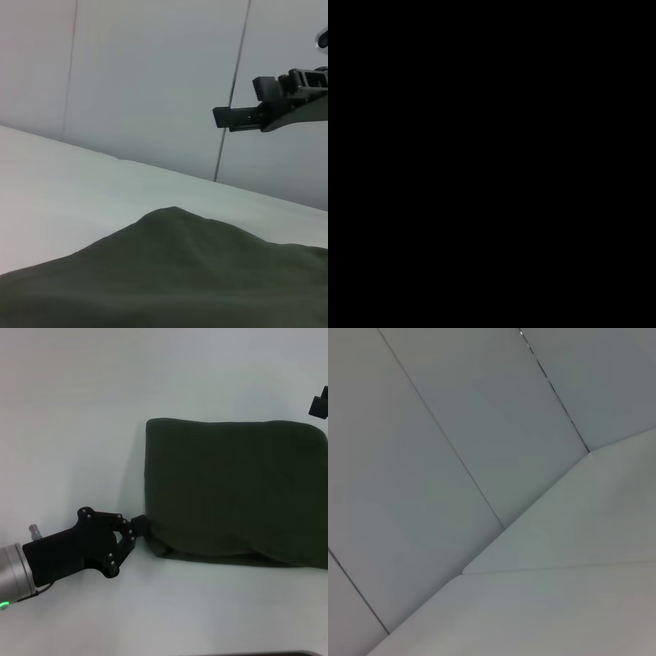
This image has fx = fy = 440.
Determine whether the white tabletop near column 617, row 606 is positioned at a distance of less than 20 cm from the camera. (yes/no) no
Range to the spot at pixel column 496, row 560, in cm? 93.7 cm
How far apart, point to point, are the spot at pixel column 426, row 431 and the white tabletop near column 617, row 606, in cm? 66.6 cm
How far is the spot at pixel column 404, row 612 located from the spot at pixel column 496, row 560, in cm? 23.2 cm
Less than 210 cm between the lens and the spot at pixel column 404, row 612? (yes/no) yes
